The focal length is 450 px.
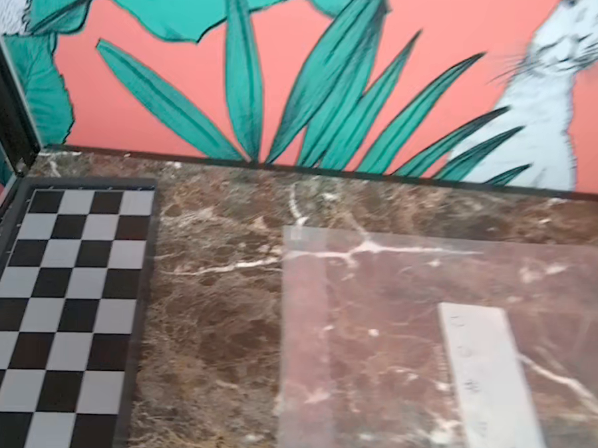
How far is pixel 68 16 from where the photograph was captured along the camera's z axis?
417mm

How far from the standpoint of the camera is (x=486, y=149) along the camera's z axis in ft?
1.728

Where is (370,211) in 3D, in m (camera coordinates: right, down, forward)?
(0.066, -0.010, 0.464)

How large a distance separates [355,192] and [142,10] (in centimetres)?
26.6

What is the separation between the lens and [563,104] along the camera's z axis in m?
0.495

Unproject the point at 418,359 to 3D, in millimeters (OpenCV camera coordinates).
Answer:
(90, 101, 364)

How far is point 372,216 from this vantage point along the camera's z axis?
1.510 ft

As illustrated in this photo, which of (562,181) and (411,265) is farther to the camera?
(562,181)

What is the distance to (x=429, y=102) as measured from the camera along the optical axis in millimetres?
490

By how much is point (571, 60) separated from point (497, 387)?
0.292m

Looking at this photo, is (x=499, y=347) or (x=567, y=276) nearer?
(x=499, y=347)

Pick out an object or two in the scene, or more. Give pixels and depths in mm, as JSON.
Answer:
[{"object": "bag label", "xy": [497, 398], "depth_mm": 352}]

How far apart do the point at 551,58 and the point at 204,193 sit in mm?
342

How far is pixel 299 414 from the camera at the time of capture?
321mm

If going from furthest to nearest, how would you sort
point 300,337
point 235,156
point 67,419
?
point 235,156
point 300,337
point 67,419

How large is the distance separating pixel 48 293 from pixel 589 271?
1.525 ft

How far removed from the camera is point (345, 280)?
0.404 meters

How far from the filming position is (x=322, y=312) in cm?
37.9
